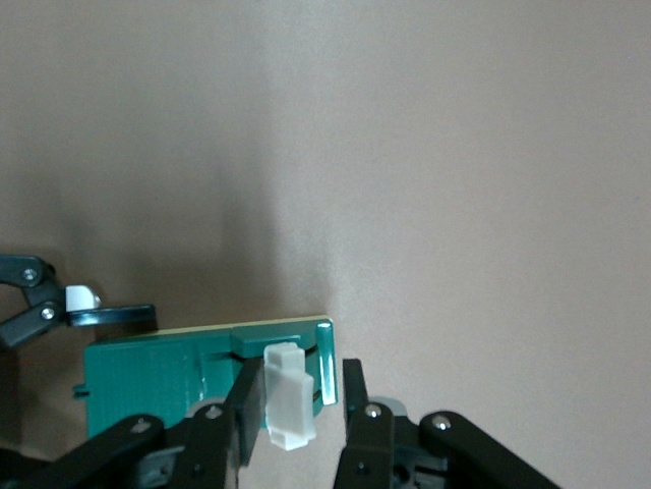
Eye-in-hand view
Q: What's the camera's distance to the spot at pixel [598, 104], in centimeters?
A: Approx. 26.4 cm.
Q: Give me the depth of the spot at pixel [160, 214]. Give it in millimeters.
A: Approx. 215 mm.
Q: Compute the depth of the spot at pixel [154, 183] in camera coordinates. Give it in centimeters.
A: Approx. 21.5 cm.
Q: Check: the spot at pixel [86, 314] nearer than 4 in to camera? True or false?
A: False.
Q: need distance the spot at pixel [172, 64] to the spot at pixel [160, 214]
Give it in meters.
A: Approx. 0.084 m.
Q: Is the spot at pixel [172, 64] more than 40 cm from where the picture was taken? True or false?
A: False.
